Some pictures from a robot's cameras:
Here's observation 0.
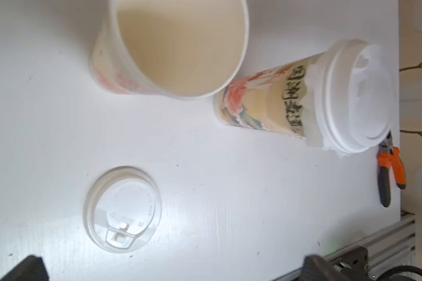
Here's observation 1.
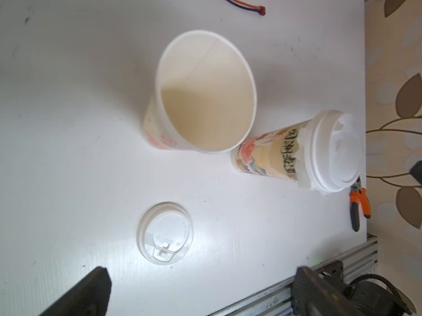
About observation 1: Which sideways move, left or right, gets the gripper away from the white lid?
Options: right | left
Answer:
left
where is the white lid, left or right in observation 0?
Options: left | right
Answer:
right
